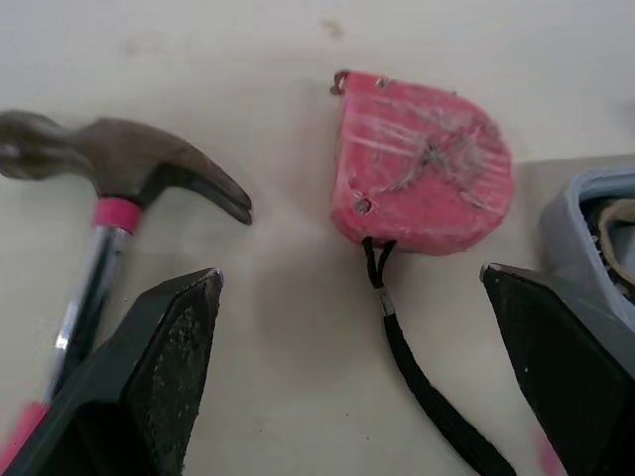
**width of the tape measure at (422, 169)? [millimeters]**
57 millimeters

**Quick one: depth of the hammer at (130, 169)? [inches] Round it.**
4 inches

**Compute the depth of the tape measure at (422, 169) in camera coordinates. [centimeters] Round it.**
12 centimeters

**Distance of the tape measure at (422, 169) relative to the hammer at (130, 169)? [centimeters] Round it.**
8 centimeters

